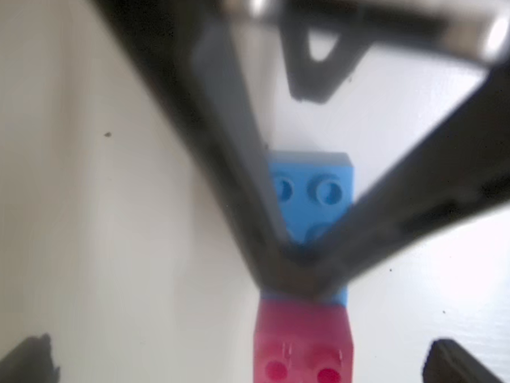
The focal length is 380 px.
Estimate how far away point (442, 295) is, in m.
0.200
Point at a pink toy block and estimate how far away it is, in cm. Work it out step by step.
Position in the image: (303, 346)
Edges: (254, 365), (351, 371)
Span in pixels = sqrt((351 - 254)^2 + (371 - 365)^2) = 97 px
Actual span ≈ 2.9 cm
Distance = focal length * actual span / span in pixels = 380 * 2.9 / 97 = 11.4 cm
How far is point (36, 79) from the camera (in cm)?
21.1
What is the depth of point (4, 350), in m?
0.256
